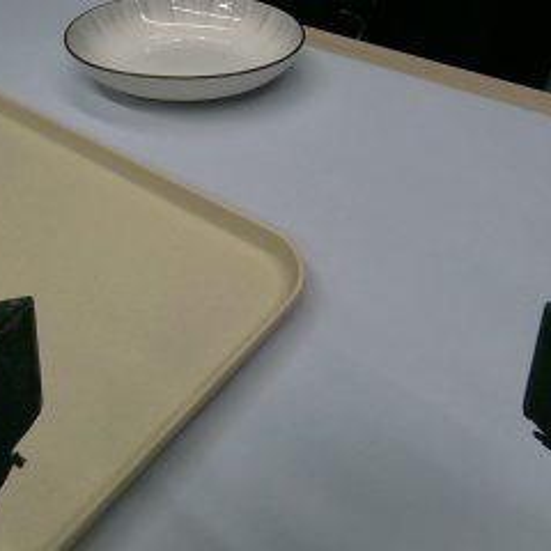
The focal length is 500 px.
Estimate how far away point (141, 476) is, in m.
0.173
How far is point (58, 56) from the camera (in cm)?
41.2
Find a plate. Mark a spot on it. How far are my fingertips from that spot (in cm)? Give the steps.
Where the fingertips would meet: pixel (270, 304), depth ~ 11.2 cm
Plate: pixel (180, 51), depth ~ 41.3 cm
Forward = object depth - fingertip depth = 41.3 - 11.2 = 30.1 cm
Right of the fingertips ~ -5.1 cm
Down from the fingertips ~ -19.2 cm
Distance = sqrt(forward**2 + right**2 + down**2) = sqrt(30.1**2 + (-5.1)**2 + (-19.2)**2) = 36.1 cm
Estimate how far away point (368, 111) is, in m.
0.355
